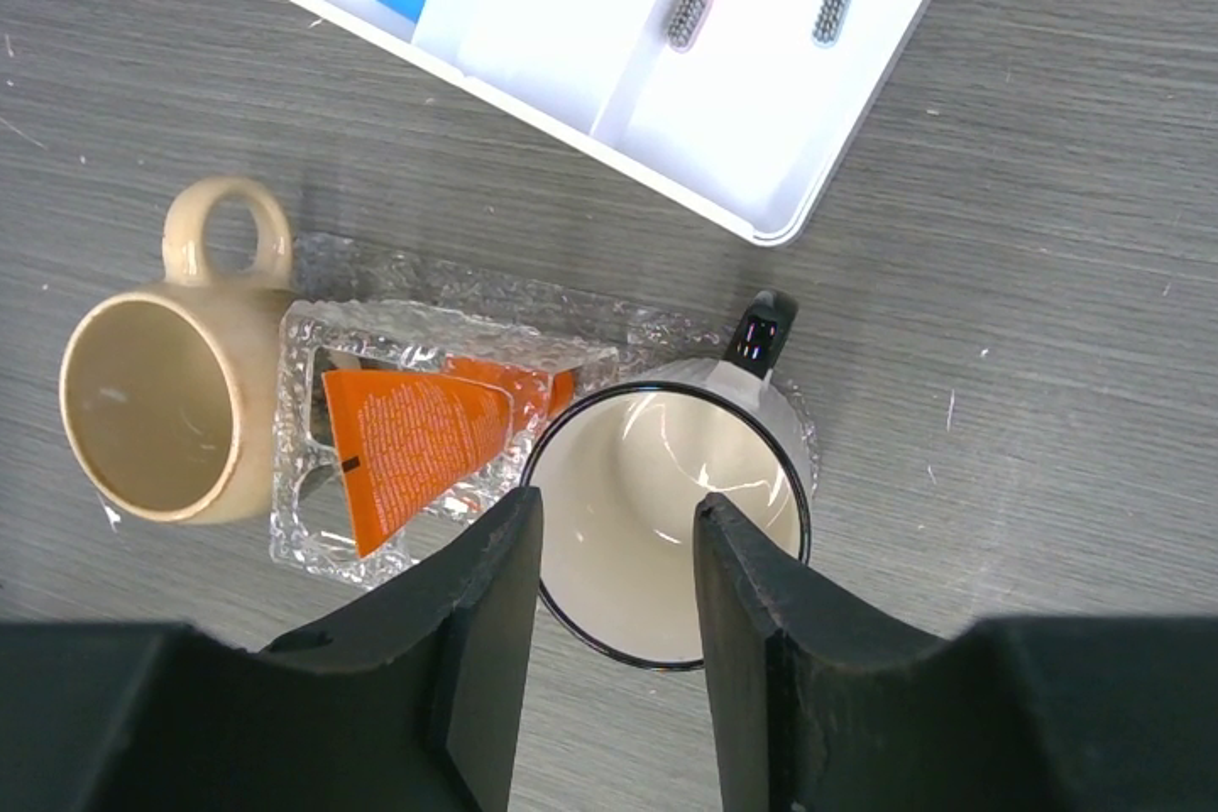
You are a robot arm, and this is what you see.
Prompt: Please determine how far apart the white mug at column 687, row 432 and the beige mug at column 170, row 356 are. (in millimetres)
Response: 220 millimetres

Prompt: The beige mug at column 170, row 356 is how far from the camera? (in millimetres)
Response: 306 millimetres

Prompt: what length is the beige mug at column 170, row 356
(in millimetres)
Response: 125 millimetres

